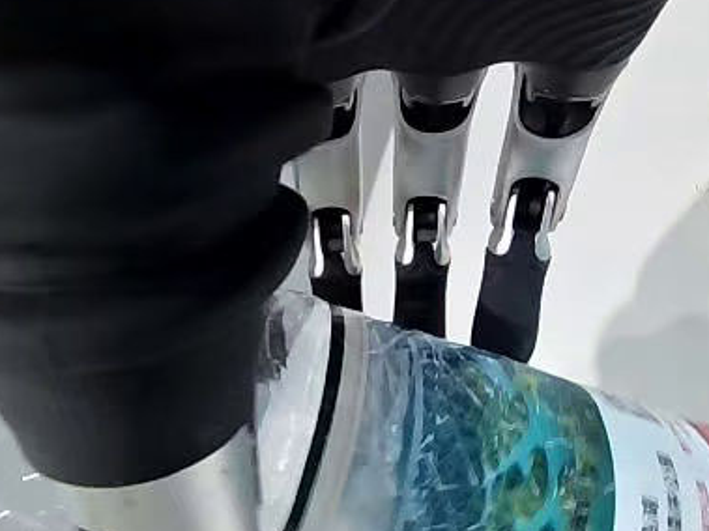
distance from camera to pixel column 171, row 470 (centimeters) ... 7.2
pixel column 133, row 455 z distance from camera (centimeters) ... 6.8
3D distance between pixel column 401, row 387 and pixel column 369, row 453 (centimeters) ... 1.3
